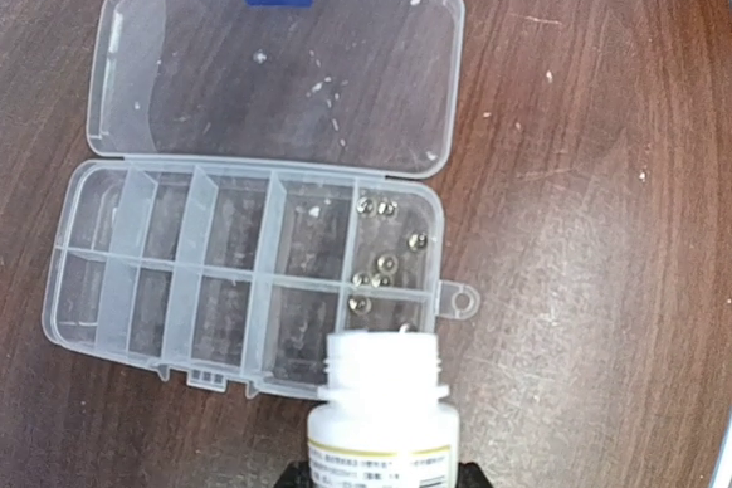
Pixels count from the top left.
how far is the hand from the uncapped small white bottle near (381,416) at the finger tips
1.2 inches.
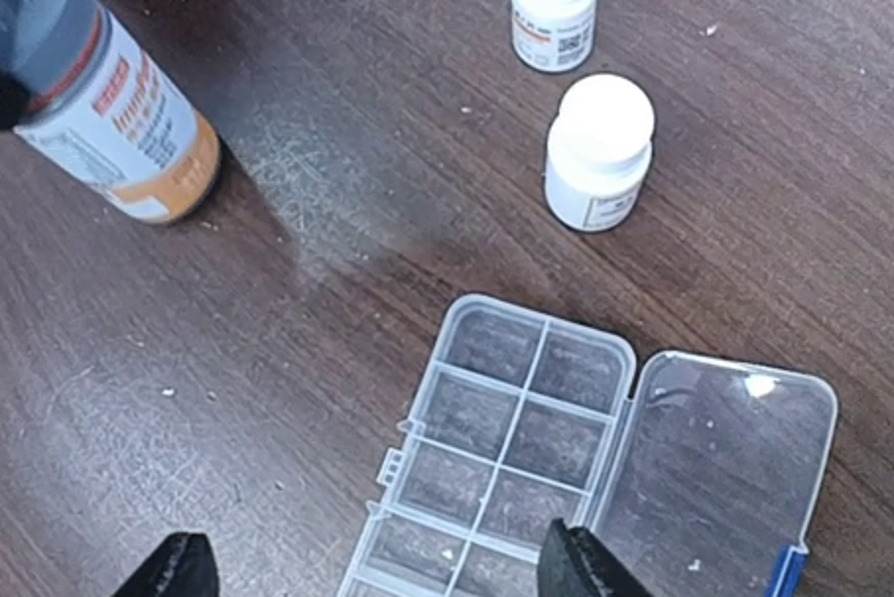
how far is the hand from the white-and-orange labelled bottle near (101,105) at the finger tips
6.6 inches.
